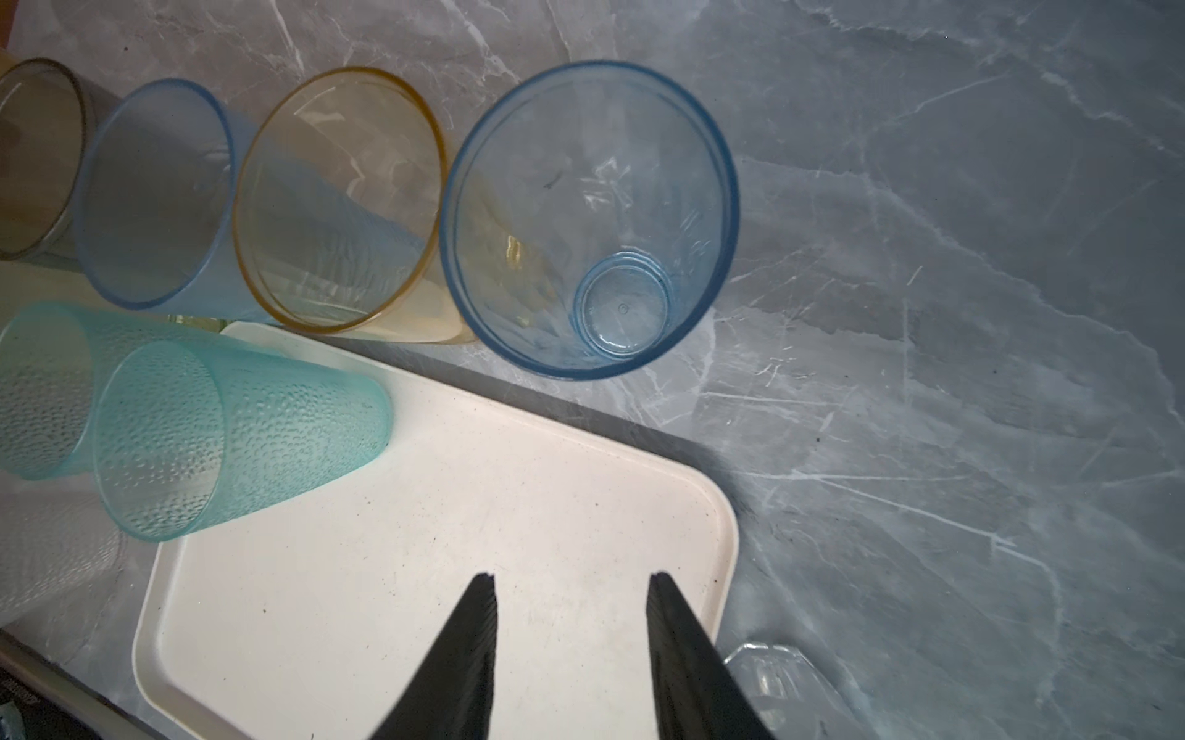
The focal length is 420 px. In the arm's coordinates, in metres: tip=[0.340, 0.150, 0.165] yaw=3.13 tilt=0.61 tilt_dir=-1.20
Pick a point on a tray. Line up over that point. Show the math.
Tray: at (298, 605)
Where the gripper would land: (640, 478)
Offset right in the picture ≈ -0.237 m
Offset up in the picture ≈ -0.090 m
Picture right, in the arm's axes = (cos(yaw), sin(yaw)) = (cos(3.13), sin(3.13)) = (-1.000, 0.012)
Picture up, in the arm's axes = (-sin(yaw), cos(yaw)) = (-0.012, -1.000)
Move = offset right × picture right + offset up × picture up = -0.237 × (-1.000, 0.012) + (-0.090) × (-0.012, -1.000) = (0.238, 0.087) m
Goal = tip + move = (0.340, 0.150) + (0.238, 0.087) = (0.578, 0.237) m
Distance to move = √(0.238² + 0.087²) = 0.253 m
Lined up already (within 0.02 m)? 0.253 ≥ 0.02, so no
